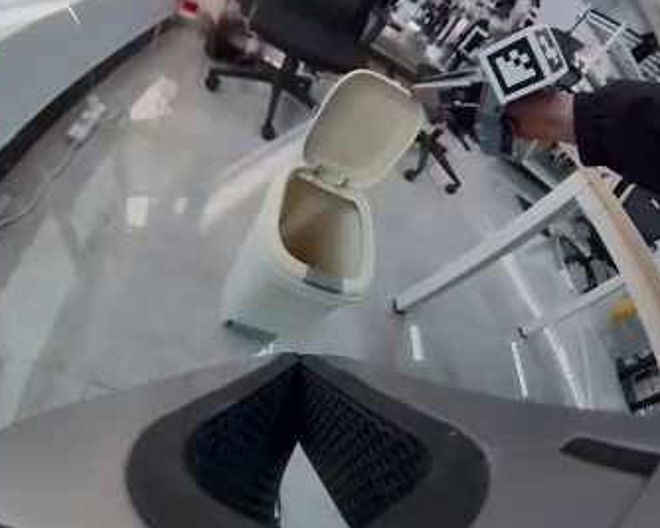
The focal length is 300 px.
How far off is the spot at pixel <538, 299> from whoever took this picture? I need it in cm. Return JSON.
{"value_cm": 180}

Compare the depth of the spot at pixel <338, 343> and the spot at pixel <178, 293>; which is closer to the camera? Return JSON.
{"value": "spot at pixel <178, 293>"}

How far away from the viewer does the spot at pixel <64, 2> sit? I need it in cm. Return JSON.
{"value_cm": 42}

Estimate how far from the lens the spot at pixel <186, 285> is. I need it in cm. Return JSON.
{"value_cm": 72}

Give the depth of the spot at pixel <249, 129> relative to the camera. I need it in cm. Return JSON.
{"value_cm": 112}

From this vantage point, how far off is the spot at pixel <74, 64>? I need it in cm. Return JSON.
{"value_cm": 60}

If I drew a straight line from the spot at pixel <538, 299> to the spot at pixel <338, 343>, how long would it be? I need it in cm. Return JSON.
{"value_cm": 159}

